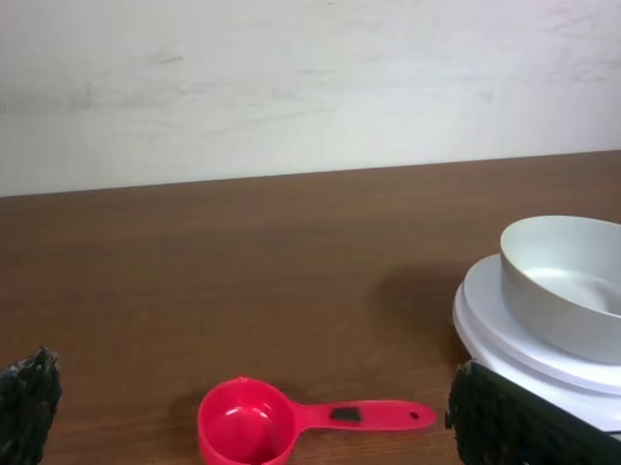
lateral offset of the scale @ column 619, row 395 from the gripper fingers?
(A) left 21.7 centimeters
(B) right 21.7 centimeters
(B) right 21.7 centimeters
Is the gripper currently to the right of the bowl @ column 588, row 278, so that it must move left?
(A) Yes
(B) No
(B) No
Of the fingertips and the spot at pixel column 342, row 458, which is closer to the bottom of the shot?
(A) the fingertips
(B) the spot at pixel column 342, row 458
(B) the spot at pixel column 342, row 458
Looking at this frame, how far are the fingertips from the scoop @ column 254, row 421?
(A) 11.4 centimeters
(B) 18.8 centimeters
(B) 18.8 centimeters
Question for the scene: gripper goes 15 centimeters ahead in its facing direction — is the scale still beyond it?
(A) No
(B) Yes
(A) No
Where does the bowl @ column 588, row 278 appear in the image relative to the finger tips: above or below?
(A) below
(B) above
(B) above
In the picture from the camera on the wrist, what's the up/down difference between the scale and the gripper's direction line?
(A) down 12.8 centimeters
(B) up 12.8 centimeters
(A) down 12.8 centimeters
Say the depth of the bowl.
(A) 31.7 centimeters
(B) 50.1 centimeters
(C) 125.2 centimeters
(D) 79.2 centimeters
(A) 31.7 centimeters
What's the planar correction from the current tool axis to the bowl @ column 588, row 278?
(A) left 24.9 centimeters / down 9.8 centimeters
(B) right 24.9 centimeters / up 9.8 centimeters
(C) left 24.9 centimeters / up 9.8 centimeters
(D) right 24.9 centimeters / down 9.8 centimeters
(D) right 24.9 centimeters / down 9.8 centimeters
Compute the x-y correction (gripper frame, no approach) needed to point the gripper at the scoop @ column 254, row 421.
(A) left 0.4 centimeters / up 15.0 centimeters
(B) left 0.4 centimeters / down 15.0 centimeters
(B) left 0.4 centimeters / down 15.0 centimeters
